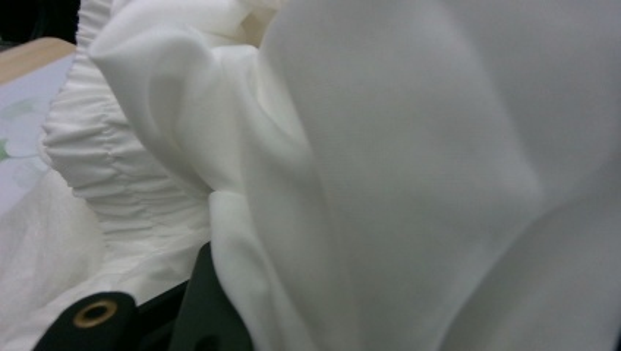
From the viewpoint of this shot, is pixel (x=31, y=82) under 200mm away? No.
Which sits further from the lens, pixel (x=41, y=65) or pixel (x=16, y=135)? Pixel (x=41, y=65).
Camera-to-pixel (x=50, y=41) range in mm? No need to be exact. 544mm.
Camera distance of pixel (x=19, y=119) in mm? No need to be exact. 411mm.
